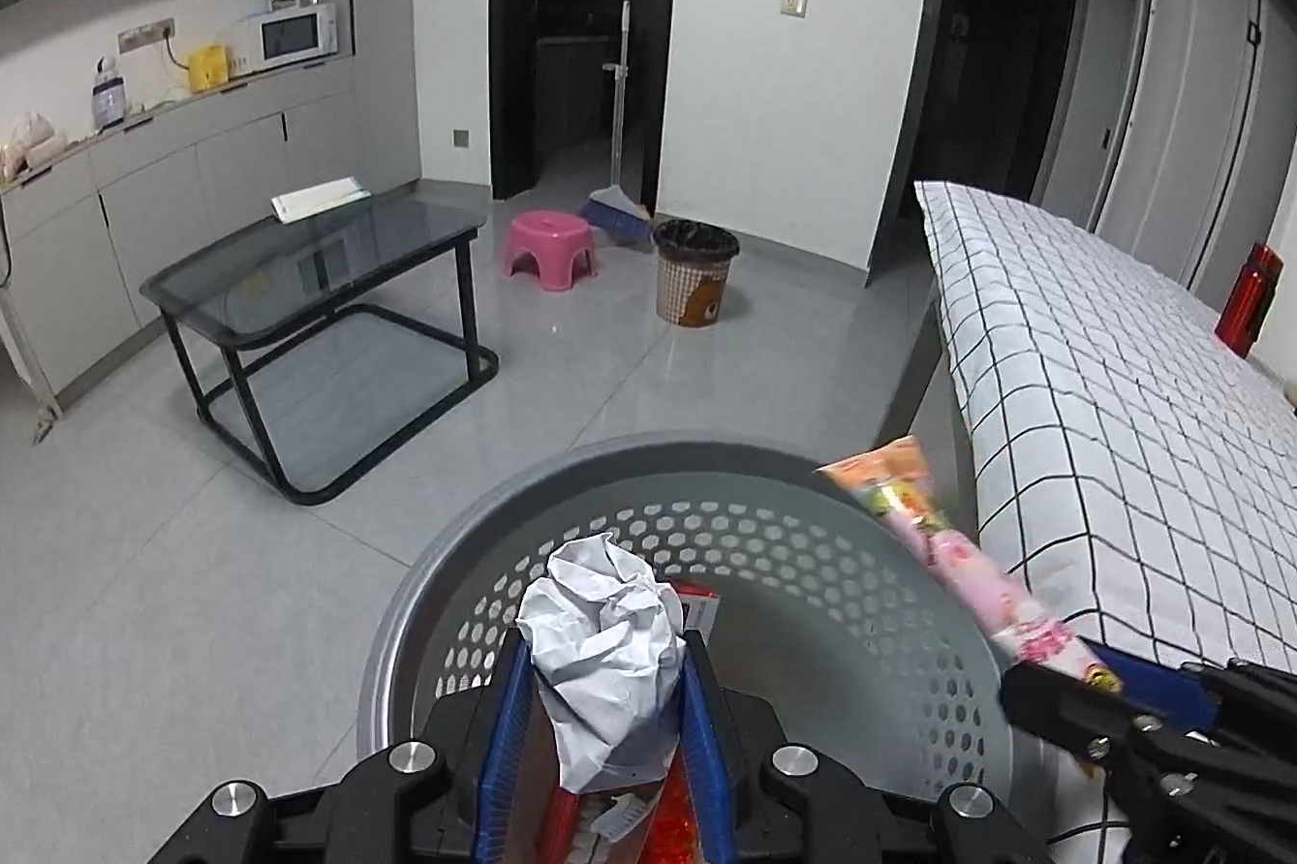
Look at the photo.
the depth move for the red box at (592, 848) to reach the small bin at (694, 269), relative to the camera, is farther
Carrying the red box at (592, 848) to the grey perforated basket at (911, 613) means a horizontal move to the right in the frame.
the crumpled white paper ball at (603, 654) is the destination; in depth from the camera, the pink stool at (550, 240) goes closer
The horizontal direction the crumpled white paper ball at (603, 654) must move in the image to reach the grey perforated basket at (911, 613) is right.
